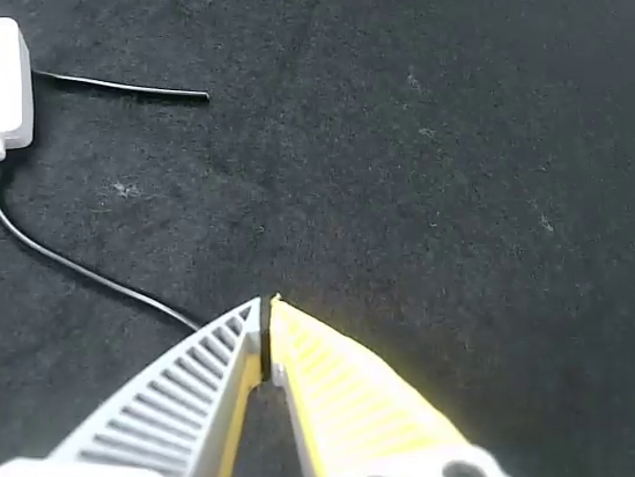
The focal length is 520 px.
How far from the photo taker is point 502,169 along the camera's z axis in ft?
0.755

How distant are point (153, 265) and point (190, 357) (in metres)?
0.088

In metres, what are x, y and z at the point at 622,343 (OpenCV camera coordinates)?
(0.112, 0.038, 0.201)

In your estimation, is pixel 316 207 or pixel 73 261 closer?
pixel 73 261

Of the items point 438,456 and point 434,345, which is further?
point 434,345

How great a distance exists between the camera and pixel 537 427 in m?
0.182

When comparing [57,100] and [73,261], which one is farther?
[57,100]

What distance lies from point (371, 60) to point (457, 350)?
0.139m

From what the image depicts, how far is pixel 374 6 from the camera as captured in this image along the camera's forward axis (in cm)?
26.6

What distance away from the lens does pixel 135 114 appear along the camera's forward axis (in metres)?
0.215

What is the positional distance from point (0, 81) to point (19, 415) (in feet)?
0.396

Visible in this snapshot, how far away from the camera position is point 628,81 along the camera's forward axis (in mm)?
268

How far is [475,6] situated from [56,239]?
0.768ft

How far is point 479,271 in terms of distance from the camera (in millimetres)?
206

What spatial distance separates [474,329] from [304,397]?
11.3 centimetres

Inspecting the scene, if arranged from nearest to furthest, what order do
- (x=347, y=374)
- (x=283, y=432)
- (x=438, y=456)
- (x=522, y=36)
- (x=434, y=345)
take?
(x=438, y=456)
(x=347, y=374)
(x=283, y=432)
(x=434, y=345)
(x=522, y=36)

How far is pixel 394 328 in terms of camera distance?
0.622 feet

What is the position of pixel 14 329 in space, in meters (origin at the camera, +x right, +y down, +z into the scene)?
(-0.099, 0.030, 0.169)

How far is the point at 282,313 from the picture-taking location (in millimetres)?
125

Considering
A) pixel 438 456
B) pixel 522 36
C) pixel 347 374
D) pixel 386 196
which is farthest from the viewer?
pixel 522 36

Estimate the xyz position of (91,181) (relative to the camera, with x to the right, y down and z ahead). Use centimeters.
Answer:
(-8.7, -2.2, 19.8)

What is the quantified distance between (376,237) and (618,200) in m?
0.110

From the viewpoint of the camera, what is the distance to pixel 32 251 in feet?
0.597
